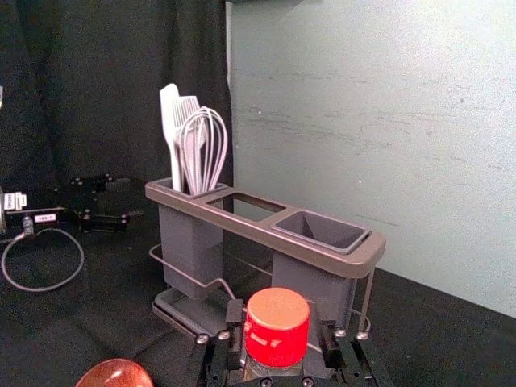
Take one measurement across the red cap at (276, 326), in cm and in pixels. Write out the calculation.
Physical size ≈ 3.8 cm
Edges: (271, 368), (282, 287)
Size in pixels = sqrt((282 - 271)^2 + (368 - 287)^2) = 82 px
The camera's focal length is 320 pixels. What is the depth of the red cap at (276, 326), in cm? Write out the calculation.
Distance = focal length * physical size / size in pixels = 320 * 3.8 / 82 = 14.8 cm
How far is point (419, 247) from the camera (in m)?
0.744
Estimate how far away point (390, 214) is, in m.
0.767
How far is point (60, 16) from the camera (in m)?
0.682
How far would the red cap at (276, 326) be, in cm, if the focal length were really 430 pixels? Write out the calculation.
Distance = focal length * physical size / size in pixels = 430 * 3.8 / 82 = 19.9 cm
